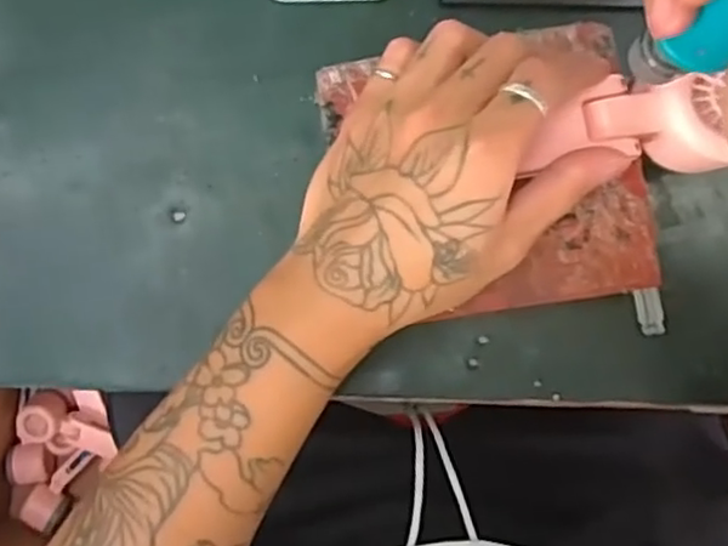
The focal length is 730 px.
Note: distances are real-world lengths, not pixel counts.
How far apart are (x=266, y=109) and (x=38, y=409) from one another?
75.5 centimetres

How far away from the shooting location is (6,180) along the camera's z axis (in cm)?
38.3

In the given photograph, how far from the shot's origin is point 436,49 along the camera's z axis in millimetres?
316

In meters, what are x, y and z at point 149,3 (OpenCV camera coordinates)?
(-0.122, -0.154, 0.392)

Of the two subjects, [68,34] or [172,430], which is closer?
[172,430]

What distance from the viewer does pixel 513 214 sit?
32.5 cm

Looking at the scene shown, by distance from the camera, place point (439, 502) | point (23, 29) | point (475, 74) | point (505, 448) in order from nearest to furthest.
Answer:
point (475, 74)
point (23, 29)
point (439, 502)
point (505, 448)

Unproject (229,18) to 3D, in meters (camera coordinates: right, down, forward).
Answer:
(-0.075, -0.142, 0.392)

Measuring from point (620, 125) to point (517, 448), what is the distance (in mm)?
328

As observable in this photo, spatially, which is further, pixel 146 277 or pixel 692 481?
pixel 692 481

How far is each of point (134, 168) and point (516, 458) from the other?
37.5cm

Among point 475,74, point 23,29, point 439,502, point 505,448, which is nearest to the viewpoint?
point 475,74

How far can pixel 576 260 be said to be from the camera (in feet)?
1.209

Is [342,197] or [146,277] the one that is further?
[146,277]

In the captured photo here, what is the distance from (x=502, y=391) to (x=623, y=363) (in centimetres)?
6.4

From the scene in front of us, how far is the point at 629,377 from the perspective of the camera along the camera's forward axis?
1.360 feet

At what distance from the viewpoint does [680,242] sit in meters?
0.417

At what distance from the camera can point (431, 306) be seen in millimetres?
321

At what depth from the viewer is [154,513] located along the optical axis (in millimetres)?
321

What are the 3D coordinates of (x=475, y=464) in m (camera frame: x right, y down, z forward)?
(0.080, 0.141, 0.596)

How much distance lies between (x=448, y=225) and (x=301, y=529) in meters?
0.395

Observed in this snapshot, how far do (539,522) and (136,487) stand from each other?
35.4 cm

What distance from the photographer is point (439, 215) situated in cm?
30.0
